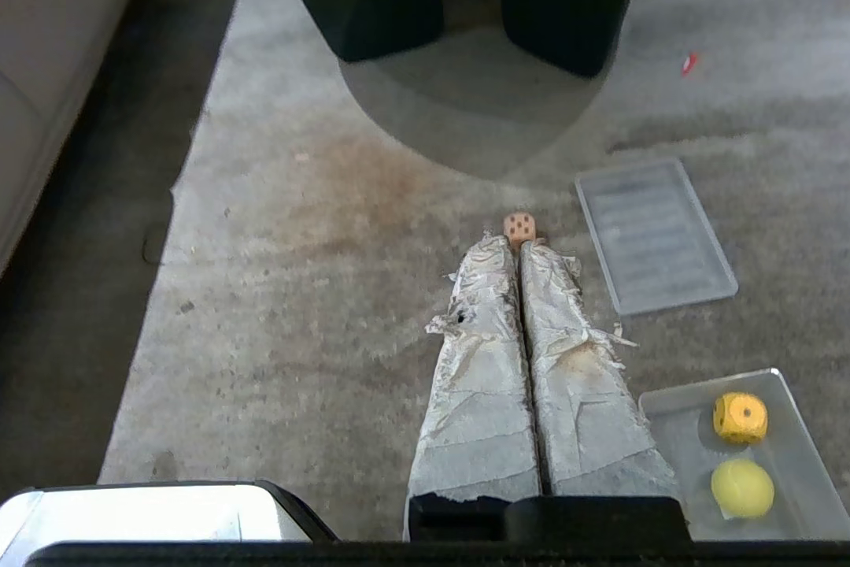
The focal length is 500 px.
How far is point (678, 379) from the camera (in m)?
0.699
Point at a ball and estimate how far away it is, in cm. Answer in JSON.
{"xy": [742, 488], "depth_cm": 57.0}
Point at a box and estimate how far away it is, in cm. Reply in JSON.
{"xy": [807, 465], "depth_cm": 57.7}
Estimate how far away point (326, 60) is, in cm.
111.6
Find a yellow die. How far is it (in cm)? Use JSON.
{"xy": [740, 417], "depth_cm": 61.2}
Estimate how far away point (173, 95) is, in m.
1.105
